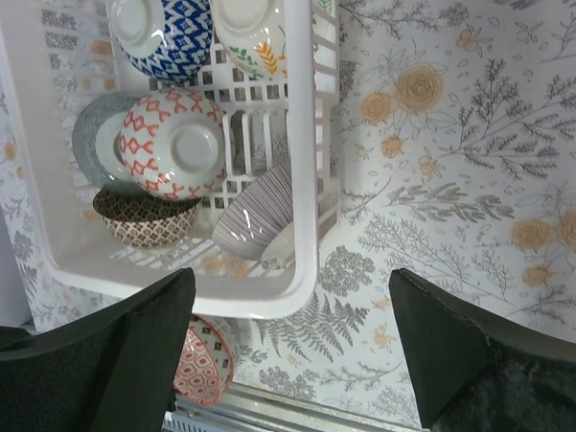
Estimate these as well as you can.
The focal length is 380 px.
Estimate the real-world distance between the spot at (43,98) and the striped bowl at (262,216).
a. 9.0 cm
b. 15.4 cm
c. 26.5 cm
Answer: c
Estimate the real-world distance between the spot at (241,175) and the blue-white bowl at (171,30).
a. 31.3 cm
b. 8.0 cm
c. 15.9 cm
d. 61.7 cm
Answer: c
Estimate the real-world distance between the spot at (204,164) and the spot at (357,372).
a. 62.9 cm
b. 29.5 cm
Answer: b
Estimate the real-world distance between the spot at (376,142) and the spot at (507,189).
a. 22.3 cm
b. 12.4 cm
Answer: b
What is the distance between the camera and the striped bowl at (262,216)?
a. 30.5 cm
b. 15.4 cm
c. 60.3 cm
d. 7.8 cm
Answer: a
